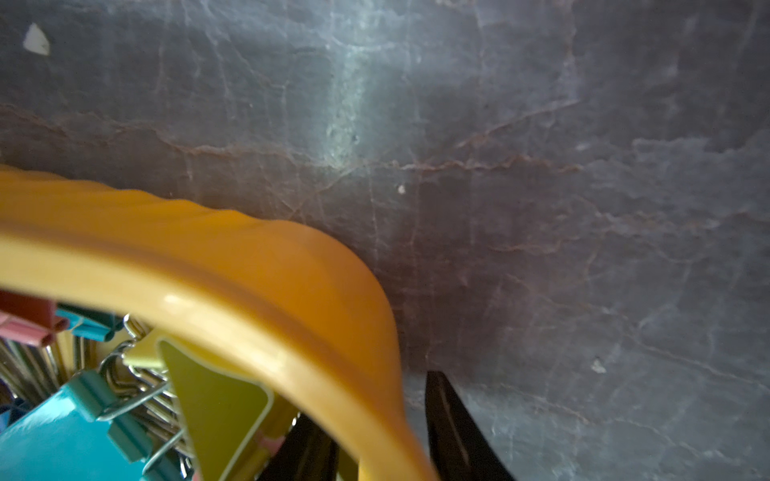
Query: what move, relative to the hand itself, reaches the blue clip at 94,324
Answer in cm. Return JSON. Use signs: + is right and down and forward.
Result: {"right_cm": -10.6, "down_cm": -1.6, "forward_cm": 1.2}
